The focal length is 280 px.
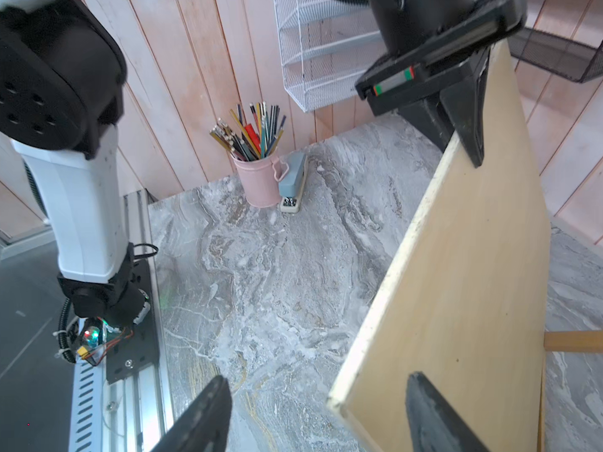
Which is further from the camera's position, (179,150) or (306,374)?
(179,150)

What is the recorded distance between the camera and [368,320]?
0.405 ft

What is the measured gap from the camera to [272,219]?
1.978 ft

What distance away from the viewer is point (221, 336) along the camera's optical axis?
17.75 inches

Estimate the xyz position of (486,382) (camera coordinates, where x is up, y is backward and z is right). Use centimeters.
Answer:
(-11.0, -20.1, 14.0)

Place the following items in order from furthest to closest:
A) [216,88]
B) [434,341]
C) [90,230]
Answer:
[216,88]
[90,230]
[434,341]

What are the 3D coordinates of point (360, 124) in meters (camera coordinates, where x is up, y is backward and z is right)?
(0.277, -0.815, 0.175)

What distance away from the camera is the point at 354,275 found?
0.491 metres

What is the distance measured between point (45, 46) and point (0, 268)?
61.3 centimetres

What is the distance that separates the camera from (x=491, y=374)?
208 mm

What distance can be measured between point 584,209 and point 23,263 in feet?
3.582

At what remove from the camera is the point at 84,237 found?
319 millimetres

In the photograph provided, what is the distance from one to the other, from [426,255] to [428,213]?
0.077ft

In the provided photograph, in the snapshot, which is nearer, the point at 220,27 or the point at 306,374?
the point at 306,374

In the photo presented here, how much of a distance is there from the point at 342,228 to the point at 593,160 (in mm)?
453

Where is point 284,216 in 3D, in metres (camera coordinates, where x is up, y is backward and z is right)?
(0.018, -0.604, -0.036)

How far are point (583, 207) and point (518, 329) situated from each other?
16.08 inches

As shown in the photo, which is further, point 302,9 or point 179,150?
point 179,150

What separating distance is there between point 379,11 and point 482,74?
0.263ft

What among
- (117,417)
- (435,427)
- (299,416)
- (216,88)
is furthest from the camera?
(216,88)

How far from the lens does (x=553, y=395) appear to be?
0.340 m

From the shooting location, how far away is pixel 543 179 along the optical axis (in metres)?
0.541

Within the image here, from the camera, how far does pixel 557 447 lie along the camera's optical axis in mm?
309
